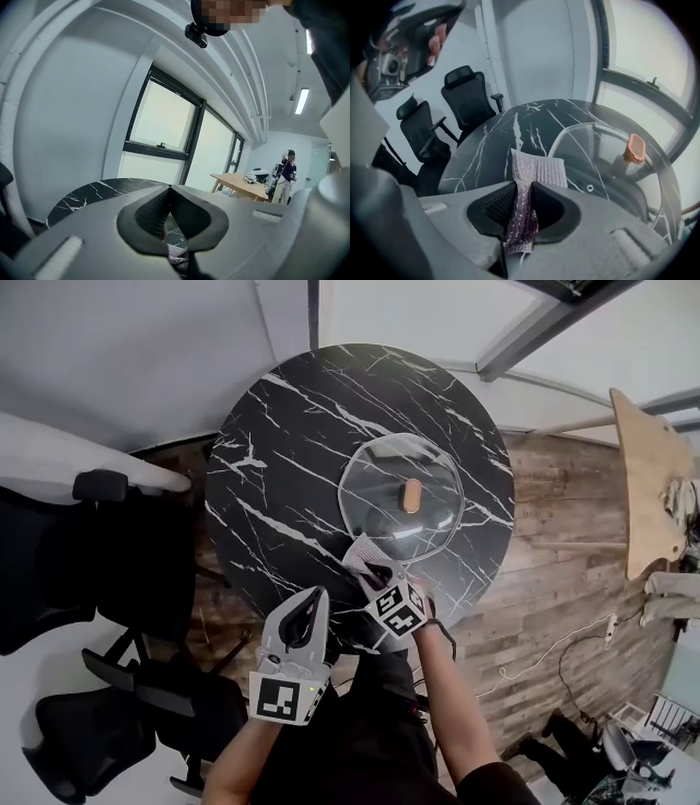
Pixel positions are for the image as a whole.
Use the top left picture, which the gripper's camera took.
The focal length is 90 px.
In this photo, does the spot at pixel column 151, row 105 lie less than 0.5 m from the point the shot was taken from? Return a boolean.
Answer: false
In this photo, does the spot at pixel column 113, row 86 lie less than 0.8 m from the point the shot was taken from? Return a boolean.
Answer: true
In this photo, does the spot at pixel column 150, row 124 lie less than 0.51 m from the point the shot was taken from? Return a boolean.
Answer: false
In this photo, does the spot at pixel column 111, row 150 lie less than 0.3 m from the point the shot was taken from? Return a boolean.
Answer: false
